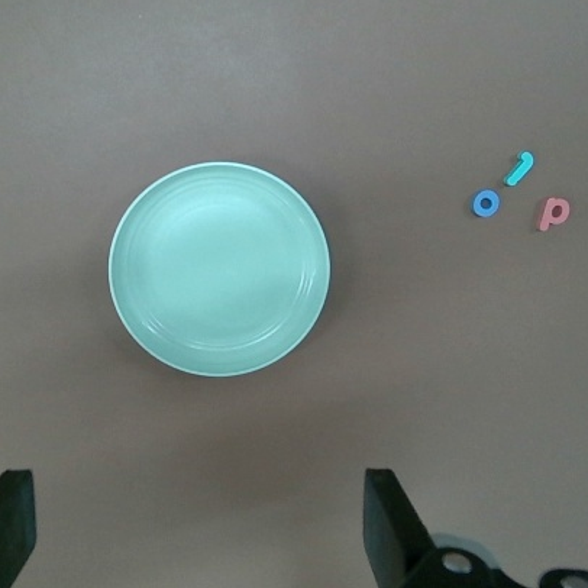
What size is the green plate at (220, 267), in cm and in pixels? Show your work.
Real size ≈ 19.8 cm
Edge pixels: (109, 269), (329, 269)
Size in pixels = 329 - 109 = 220 px
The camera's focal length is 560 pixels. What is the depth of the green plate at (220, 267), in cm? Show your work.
Depth = focal length · real size / size in pixels = 560 · 19.8 / 220 = 50.4 cm
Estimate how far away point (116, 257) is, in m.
0.50
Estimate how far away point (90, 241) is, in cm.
51.5
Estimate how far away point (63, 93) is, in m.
0.48
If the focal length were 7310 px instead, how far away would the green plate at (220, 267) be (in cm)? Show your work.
Depth = focal length · real size / size in pixels = 7310 · 19.8 / 220 = 657.9 cm
